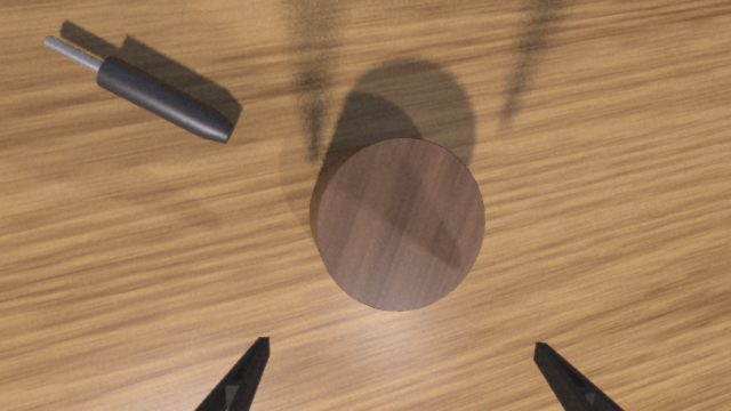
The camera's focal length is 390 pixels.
(1) need distance the plug seen at 151,93 to the cylinder seen at 398,223
Use a full sentence.
Solution: A string stretched from the plug seen at 151,93 to the cylinder seen at 398,223 would measure 9cm.
(2) What depth does the camera see the cylinder seen at 398,223 at? Use a full sentence.
Solution: The estimated depth of the cylinder seen at 398,223 from the camera is 12cm.
(3) What's the depth of the plug seen at 151,93 in this frame? Use a full sentence.
Solution: Judging by eye, the plug seen at 151,93 is 12cm from the camera.
(4) What distance is pixel 467,324 from the camera at? Tell me briefly.
Solution: The distance between the lens and pixel 467,324 is 16cm.
(5) Give the depth of pixel 34,214 relative to the camera. Use a full sentence.
Solution: Judging by eye, pixel 34,214 is 13cm from the camera.
(6) is the camera less than 20cm away from pixel 390,217
Solution: yep
(7) Depth of pixel 468,293 from the viewer? Tell me briefly.
Solution: The range from the camera to pixel 468,293 is 16cm.
(8) Camera-to-pixel 356,272 range? Tell me briefly.
Solution: Pixel 356,272 is at a depth of 12cm.
